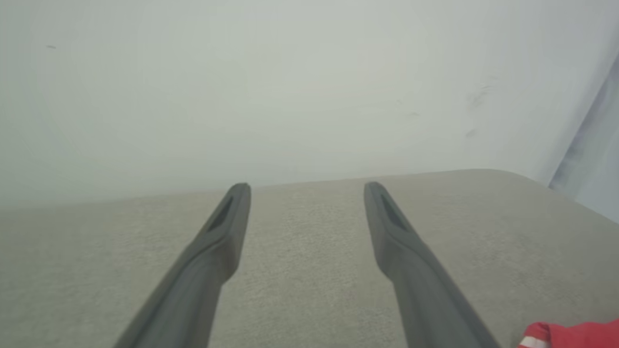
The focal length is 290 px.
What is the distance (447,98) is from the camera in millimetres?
665

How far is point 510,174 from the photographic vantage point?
55.4cm

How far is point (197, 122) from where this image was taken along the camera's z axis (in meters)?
0.504

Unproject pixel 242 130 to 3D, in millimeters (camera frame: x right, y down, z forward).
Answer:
(-124, -81, 536)

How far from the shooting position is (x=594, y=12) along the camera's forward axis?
700mm

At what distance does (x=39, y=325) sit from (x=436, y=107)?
72.4 centimetres

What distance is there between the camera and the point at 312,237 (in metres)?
0.321

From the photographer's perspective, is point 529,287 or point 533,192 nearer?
point 529,287

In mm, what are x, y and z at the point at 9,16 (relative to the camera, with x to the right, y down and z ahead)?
(-396, -208, 365)

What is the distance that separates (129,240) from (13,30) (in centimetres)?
34.5

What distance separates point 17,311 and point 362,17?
1.927 ft

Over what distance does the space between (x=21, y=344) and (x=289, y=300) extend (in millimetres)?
187

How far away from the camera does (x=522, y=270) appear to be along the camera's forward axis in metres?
0.303

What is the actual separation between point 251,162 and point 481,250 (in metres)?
0.411

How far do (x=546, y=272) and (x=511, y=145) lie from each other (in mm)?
643

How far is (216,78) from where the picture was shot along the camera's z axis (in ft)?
1.584

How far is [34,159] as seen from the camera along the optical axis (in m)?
0.449

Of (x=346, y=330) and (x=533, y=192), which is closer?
(x=346, y=330)

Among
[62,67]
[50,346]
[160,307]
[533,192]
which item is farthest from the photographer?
[533,192]

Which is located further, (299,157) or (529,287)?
(299,157)

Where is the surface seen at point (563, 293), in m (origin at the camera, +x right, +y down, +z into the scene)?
(0.258, 0.122, 0.279)

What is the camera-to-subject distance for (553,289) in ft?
0.929

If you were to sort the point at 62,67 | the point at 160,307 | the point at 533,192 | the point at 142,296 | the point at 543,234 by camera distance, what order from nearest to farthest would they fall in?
the point at 160,307, the point at 142,296, the point at 543,234, the point at 62,67, the point at 533,192
